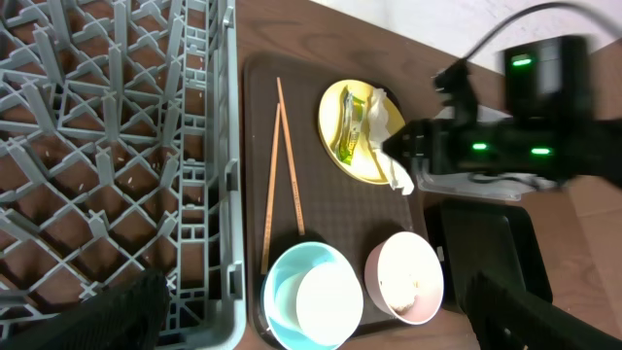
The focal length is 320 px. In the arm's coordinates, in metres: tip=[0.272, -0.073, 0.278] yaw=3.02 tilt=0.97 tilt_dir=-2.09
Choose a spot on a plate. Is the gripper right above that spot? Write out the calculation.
Plate: pixel (363, 170)
Going straight down, the gripper lands at: (177, 302)
Gap right in the picture ≈ 0.246 m
Gap up in the picture ≈ 0.200 m
Picture right, in the arm's axes = (cos(yaw), sin(yaw)) = (cos(3.02), sin(3.02)) = (-0.993, 0.121)
Picture up, in the arm's axes = (-sin(yaw), cos(yaw)) = (-0.121, -0.993)
Move = gap right × picture right + gap up × picture up = 0.246 × (-0.993, 0.121) + 0.200 × (-0.121, -0.993) = (-0.268, -0.169) m
Goal = tip + move = (0.272, -0.073) + (-0.268, -0.169) = (0.004, -0.242) m
Distance to move = √((-0.268)² + (-0.169)²) = 0.317 m
Lined up (within 0.02 m)? 0.317 ≥ 0.02, so no
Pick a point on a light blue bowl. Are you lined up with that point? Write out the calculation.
Light blue bowl: pixel (307, 254)
Going straight down, the gripper lands at: (177, 302)
Gap right in the picture ≈ 0.127 m
Gap up in the picture ≈ 0.054 m
Picture right, in the arm's axes = (cos(yaw), sin(yaw)) = (cos(3.02), sin(3.02)) = (-0.993, 0.121)
Picture up, in the arm's axes = (-sin(yaw), cos(yaw)) = (-0.121, -0.993)
Move = gap right × picture right + gap up × picture up = 0.127 × (-0.993, 0.121) + 0.054 × (-0.121, -0.993) = (-0.133, -0.038) m
Goal = tip + move = (0.272, -0.073) + (-0.133, -0.038) = (0.139, -0.111) m
Distance to move = √((-0.133)² + (-0.038)²) = 0.138 m
Lined up (within 0.02 m)? 0.138 ≥ 0.02, so no
